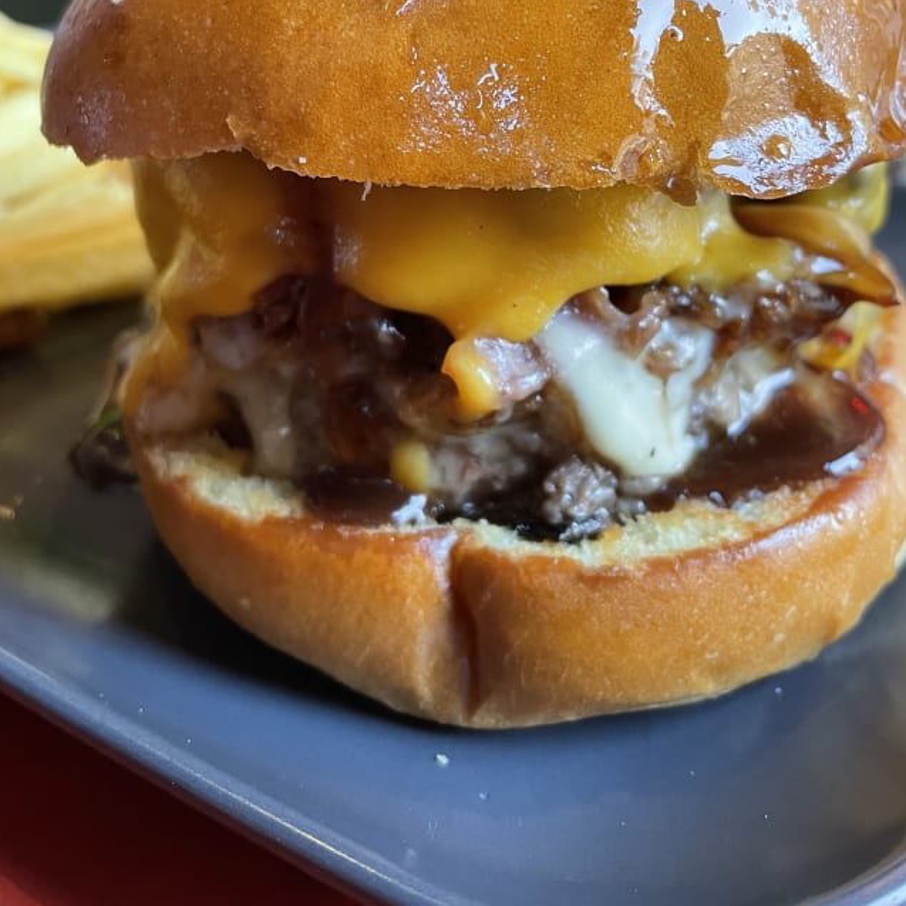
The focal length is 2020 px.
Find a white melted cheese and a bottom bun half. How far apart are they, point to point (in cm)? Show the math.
White melted cheese: pixel (625, 394), depth ≈ 24.8 cm
Bottom bun half: pixel (544, 592), depth ≈ 23.6 cm
Gap across the image ≈ 2.5 cm
Depth gap = 24.8 − 23.6 = 1.2 cm
Straight-line distance = √(gap across the image² + depth gap²) = √(2.5² + 1.2²) = 2.8 cm
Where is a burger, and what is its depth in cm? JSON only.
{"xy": [522, 229], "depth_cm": 23.9}
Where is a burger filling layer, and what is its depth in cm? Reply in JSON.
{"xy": [511, 344], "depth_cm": 24.1}
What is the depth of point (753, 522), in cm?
24.3
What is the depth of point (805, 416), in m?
0.26
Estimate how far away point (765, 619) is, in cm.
23.9
